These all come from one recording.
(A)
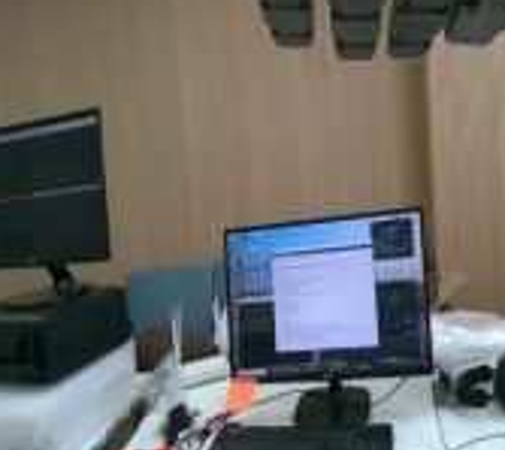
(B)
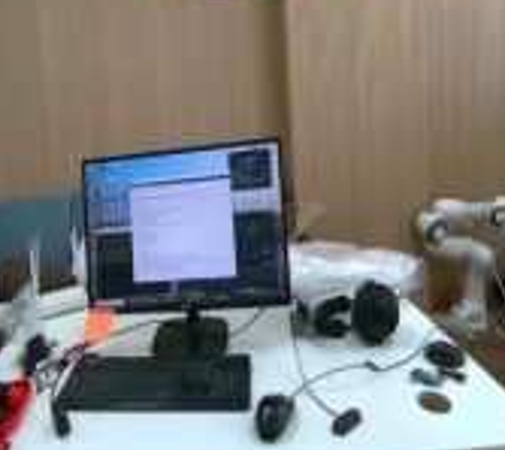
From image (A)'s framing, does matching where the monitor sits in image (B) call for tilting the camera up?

No

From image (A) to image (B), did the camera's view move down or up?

Down

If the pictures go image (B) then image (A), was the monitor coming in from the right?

No

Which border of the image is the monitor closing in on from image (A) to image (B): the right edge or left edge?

Left edge

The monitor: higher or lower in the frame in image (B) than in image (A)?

Higher

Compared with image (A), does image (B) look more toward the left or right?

Right

